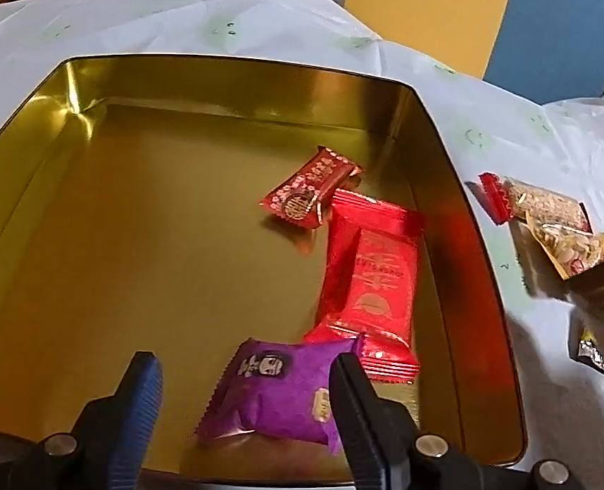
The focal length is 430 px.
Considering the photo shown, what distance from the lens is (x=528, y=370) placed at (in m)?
0.23

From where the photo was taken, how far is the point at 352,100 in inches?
12.76

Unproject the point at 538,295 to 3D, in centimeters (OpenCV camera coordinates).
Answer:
(17.0, 3.5, 27.3)

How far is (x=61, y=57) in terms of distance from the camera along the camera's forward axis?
0.36m

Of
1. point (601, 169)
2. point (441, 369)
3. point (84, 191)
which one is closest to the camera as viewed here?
point (441, 369)

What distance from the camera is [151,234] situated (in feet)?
0.80

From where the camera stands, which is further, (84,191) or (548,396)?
(84,191)

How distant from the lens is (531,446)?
20.0 cm

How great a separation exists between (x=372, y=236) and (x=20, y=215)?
22.2 centimetres

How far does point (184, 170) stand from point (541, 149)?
14.79 inches

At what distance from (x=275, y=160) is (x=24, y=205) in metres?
0.18

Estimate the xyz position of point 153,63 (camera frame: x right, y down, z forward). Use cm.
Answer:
(-11.1, -14.0, 29.5)

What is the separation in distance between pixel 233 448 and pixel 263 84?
255 millimetres

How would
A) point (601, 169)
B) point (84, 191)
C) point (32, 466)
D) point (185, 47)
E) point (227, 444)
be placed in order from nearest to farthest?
point (32, 466) → point (227, 444) → point (84, 191) → point (185, 47) → point (601, 169)

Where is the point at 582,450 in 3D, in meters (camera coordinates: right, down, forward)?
(0.177, 0.123, 0.202)

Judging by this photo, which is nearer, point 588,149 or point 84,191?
point 84,191

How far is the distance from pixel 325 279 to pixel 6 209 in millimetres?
204

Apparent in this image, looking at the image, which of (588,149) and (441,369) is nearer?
(441,369)

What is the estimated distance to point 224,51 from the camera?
39.9 cm

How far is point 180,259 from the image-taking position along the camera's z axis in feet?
0.78

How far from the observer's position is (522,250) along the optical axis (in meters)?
0.30

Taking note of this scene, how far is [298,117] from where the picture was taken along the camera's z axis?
334mm
